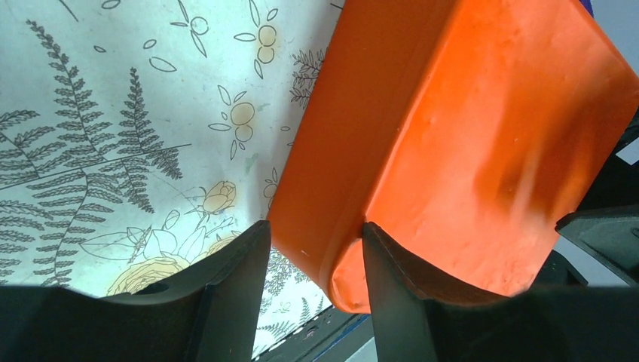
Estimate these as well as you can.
fingertip-to-orange box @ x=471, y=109 distance (m): 0.091
